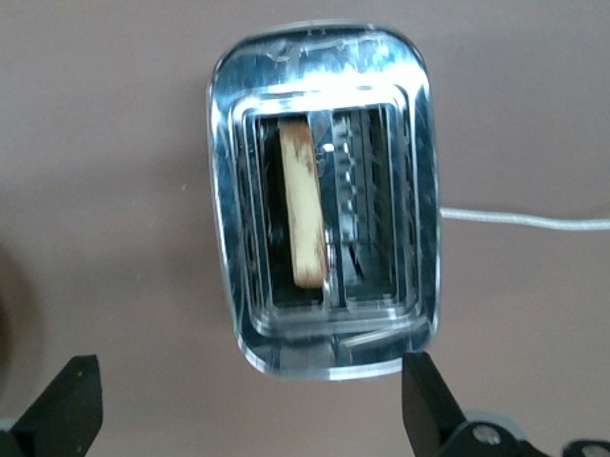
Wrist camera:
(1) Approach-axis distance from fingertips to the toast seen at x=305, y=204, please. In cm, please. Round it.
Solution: 16 centimeters
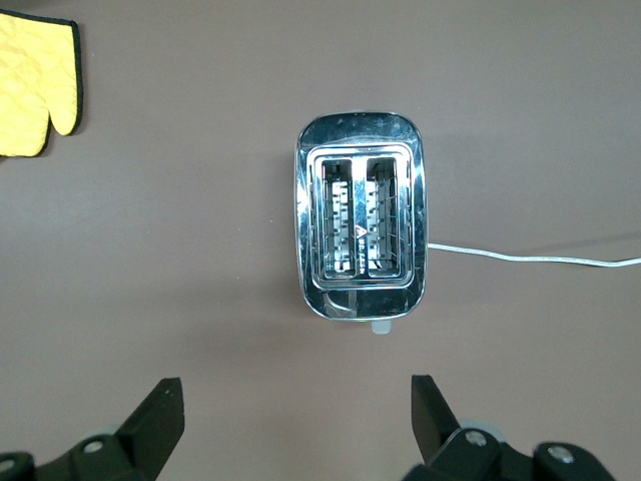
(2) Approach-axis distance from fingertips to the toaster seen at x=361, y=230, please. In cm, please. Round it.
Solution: 30 centimeters
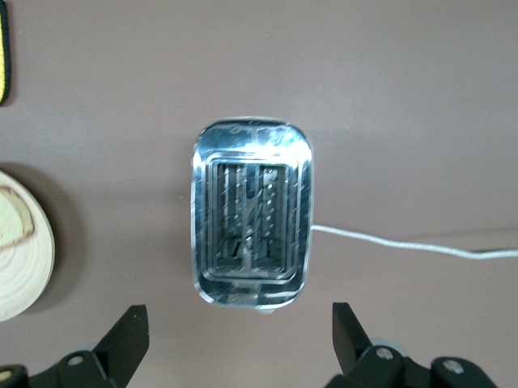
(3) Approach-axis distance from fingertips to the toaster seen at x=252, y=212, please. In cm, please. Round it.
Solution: 24 centimeters
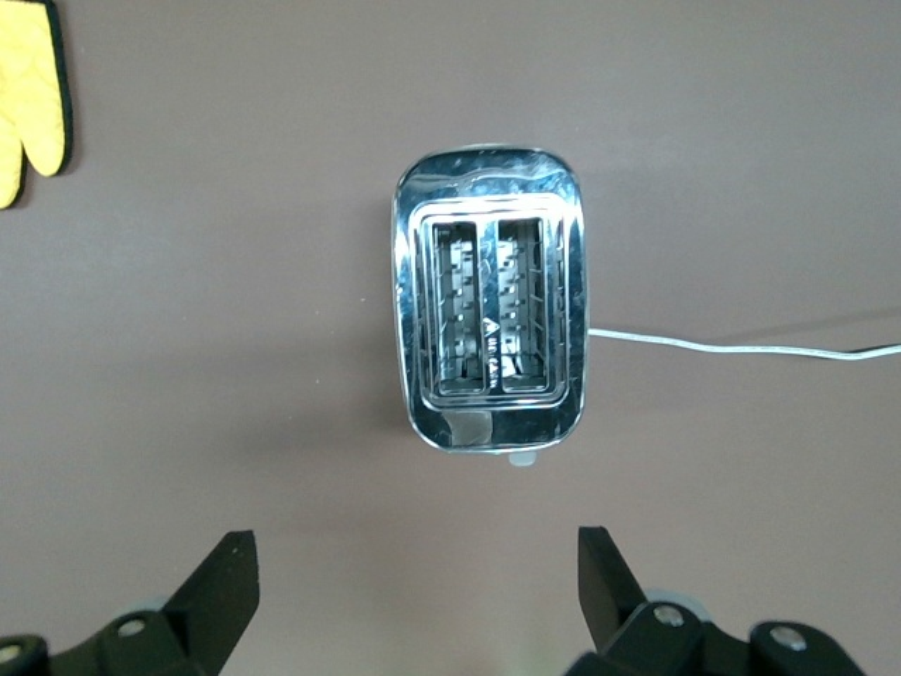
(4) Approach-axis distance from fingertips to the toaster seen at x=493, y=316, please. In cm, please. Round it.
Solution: 28 centimeters
